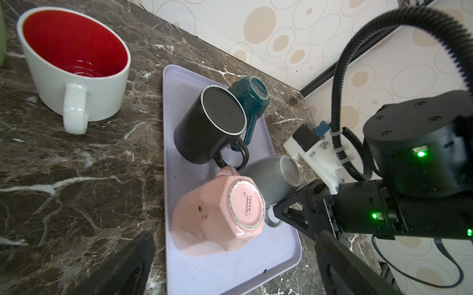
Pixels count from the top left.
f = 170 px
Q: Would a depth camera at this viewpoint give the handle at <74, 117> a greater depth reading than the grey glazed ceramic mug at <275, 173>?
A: No
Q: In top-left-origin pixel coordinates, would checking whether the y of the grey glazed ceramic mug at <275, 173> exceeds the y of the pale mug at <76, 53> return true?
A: Yes
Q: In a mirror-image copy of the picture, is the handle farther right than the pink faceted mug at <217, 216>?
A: Yes
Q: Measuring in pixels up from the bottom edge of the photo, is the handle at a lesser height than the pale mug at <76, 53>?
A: Yes
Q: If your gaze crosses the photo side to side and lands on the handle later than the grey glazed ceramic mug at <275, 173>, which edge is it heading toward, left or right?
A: Left
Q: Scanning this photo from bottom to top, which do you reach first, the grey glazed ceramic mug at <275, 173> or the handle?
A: The grey glazed ceramic mug
